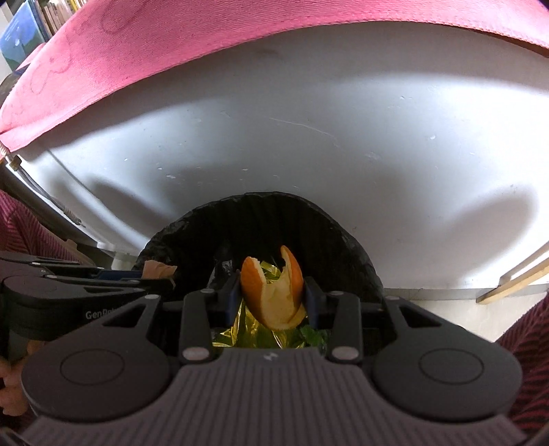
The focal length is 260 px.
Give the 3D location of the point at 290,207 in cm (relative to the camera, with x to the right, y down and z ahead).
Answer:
(2.1, -1.3, 28.8)

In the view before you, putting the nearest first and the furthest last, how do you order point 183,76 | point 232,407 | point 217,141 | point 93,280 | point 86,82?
point 232,407
point 93,280
point 86,82
point 183,76
point 217,141

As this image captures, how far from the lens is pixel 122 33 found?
0.363ft

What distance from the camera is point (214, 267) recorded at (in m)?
0.370

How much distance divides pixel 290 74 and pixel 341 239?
15.6cm

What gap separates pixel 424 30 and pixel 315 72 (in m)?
0.091

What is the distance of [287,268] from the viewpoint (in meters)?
0.131

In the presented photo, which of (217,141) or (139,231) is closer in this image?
(217,141)

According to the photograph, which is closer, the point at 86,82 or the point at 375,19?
the point at 375,19

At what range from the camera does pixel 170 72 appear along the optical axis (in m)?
0.186

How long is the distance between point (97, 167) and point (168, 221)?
16.9 centimetres

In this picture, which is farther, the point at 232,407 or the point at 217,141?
the point at 217,141

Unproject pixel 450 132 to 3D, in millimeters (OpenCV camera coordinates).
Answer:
(160, -77, 178)

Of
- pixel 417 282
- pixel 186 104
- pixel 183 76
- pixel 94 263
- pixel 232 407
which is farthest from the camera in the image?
pixel 94 263

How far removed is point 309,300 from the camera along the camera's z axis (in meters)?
0.107

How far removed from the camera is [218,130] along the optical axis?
0.792ft

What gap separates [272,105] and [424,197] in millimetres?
198

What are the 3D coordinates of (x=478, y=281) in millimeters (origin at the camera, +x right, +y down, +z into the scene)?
(461, 140, 417)

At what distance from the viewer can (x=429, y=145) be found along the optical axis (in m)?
0.198

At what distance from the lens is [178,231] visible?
0.325 meters

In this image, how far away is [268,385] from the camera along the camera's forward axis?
0.151 ft

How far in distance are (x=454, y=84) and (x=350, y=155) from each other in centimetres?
12.4

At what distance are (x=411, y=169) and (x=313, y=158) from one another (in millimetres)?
103
